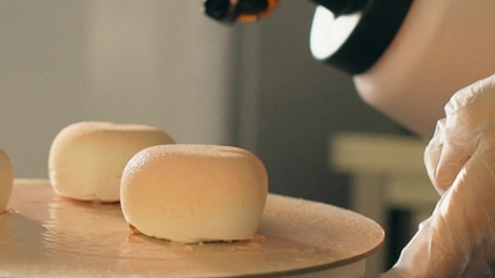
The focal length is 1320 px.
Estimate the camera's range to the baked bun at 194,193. 588 millimeters.
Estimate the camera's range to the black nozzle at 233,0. 688 millimeters.
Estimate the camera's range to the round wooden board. 585 millimeters.
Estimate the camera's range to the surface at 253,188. 593 millimeters.
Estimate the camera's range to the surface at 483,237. 569 millimeters.
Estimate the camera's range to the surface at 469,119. 573 millimeters.
